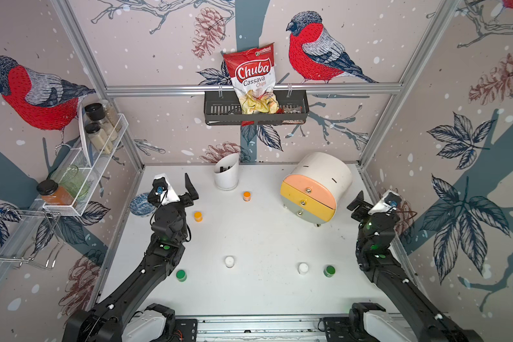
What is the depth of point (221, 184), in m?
1.09
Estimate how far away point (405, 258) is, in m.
0.95
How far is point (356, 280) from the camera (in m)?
0.85
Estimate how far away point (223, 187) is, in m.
1.09
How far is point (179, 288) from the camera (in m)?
0.83
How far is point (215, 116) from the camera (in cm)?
93.2
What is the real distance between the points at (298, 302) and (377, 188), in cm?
71.3
